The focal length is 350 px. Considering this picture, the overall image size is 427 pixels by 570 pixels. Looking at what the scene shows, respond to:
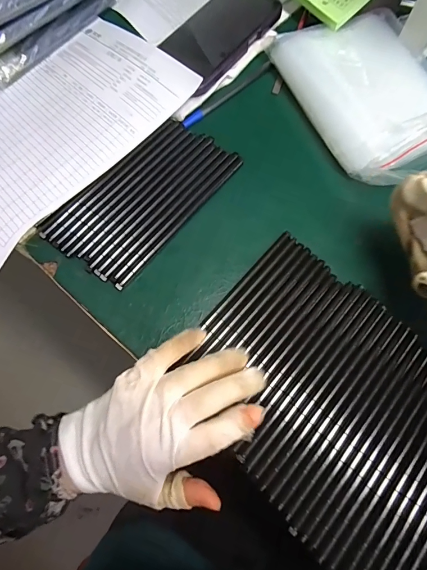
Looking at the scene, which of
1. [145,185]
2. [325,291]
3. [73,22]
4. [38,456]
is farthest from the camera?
[73,22]

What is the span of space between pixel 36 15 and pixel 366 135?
0.38 meters

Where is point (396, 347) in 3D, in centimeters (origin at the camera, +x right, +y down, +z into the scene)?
(15.1, 5.1, 28.8)

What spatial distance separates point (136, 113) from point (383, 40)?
11.24 inches

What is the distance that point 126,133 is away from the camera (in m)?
0.35

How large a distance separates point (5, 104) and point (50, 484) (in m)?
0.39

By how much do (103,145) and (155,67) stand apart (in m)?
0.11

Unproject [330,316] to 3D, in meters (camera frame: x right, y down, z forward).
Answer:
(0.099, 0.026, 0.296)

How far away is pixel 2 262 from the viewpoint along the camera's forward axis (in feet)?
1.07

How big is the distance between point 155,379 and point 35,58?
396mm

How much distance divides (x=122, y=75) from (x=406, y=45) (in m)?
0.31

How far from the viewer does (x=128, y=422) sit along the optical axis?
0.24 meters

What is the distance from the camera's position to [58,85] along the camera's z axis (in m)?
0.39

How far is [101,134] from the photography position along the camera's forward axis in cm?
35.2

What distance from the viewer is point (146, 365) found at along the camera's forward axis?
25.7 cm

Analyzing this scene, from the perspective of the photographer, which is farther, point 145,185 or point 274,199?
point 274,199

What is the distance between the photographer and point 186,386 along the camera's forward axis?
0.797ft

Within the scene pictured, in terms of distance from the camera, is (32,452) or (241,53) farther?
(241,53)

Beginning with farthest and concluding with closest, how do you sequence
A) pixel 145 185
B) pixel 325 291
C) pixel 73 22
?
pixel 73 22 > pixel 145 185 > pixel 325 291

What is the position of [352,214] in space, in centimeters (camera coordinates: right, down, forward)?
(13.9, -7.0, 34.9)

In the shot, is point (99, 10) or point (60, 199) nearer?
point (60, 199)

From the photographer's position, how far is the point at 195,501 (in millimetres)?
240

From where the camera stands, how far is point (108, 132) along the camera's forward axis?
1.156ft
